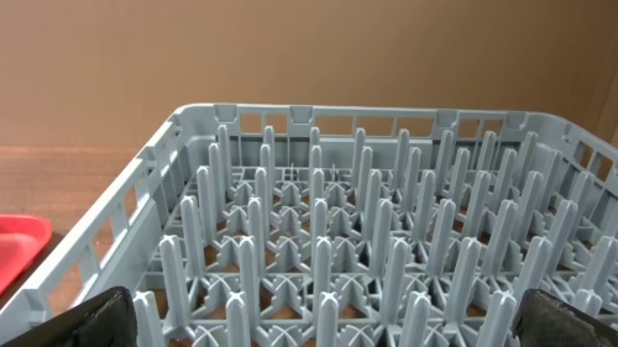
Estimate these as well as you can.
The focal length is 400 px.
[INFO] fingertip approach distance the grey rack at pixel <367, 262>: 24.7 centimeters
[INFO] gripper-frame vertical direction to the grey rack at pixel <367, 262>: Down
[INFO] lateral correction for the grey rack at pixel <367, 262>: Right
